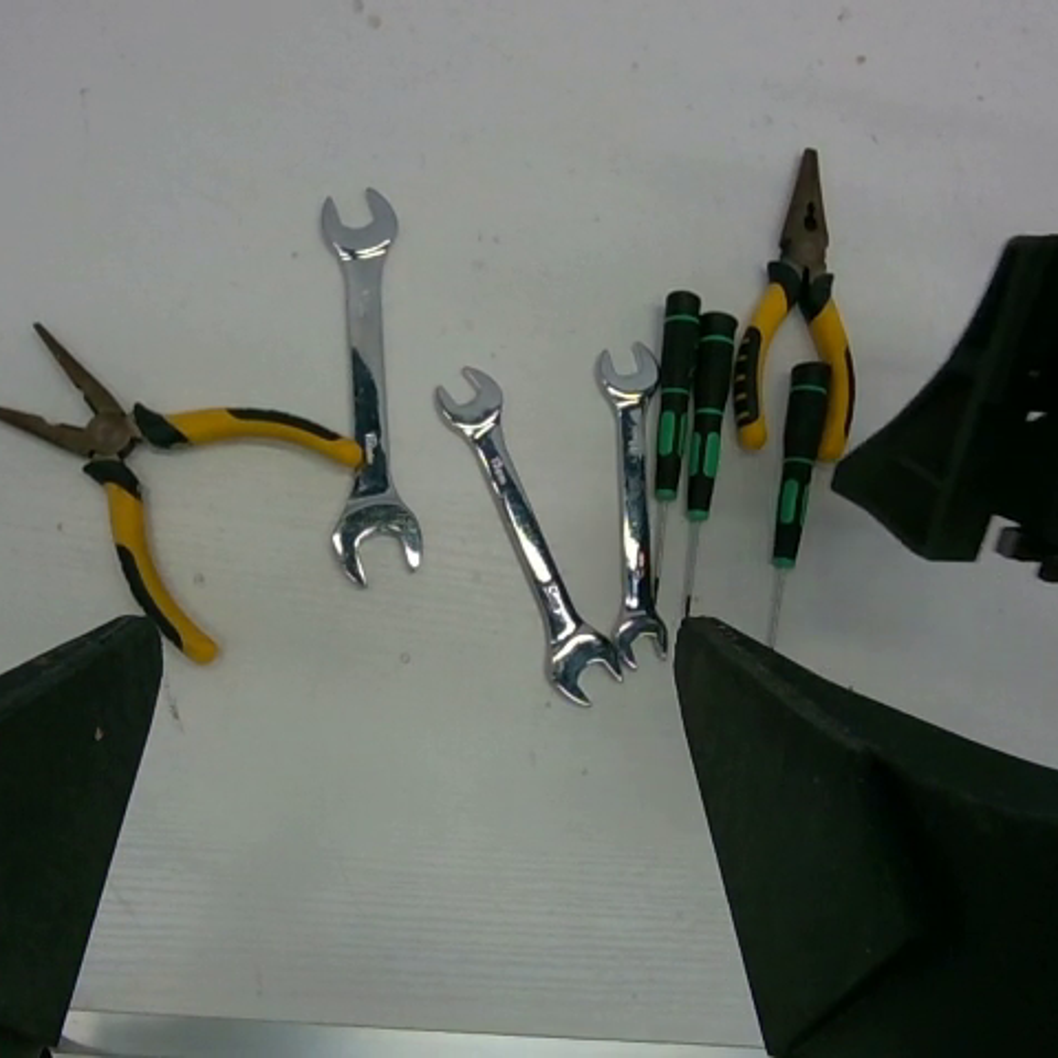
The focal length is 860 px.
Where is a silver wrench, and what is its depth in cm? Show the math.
Location: (578, 649)
Opposite edges: (466, 401), (585, 669)
Span in pixels = √((585 − 466)² + (669 − 401)²) = 293 px
Physical span ≈ 12.9 cm
Distance from the camera = focal length × physical span / span in pixels = 860 × 12.9 / 293 = 37.9 cm
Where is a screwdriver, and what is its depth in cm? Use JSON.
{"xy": [807, 402], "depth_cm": 39.8}
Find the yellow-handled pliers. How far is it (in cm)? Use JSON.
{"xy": [117, 430], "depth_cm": 35.2}
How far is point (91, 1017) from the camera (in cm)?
32.3
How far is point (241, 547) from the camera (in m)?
0.361
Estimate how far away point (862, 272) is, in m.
0.430
